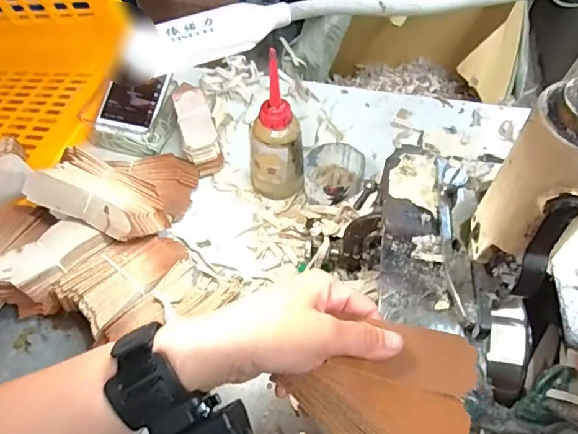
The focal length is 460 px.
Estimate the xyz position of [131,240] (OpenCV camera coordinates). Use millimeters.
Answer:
(-163, 25, 477)

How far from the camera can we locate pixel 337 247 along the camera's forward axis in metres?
0.473

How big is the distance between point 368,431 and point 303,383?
0.147 feet

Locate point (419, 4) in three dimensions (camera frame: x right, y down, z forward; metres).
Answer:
(0.070, -0.114, 0.247)

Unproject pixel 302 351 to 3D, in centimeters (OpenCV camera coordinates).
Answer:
(0.7, 7.4, 25.4)

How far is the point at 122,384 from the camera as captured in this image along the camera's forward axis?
244mm

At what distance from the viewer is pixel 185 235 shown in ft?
1.718

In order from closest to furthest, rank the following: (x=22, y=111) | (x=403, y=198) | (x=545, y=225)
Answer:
(x=545, y=225), (x=403, y=198), (x=22, y=111)

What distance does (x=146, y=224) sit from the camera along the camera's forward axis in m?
0.464

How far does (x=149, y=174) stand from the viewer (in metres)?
0.530

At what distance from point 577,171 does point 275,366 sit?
0.582ft

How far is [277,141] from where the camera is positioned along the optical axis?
48.4cm

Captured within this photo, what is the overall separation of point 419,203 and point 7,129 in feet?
1.818

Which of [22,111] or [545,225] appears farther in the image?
[22,111]

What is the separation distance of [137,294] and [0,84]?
46.3cm

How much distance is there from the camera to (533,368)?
12.98 inches

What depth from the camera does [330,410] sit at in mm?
265

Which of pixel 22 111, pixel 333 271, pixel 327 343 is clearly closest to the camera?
pixel 327 343

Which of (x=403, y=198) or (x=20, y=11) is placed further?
(x=20, y=11)

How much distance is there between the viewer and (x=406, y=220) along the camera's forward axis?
0.372 meters

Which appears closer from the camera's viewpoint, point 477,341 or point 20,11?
point 477,341

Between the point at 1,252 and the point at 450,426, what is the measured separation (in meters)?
0.424

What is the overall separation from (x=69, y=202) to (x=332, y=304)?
11.44 inches
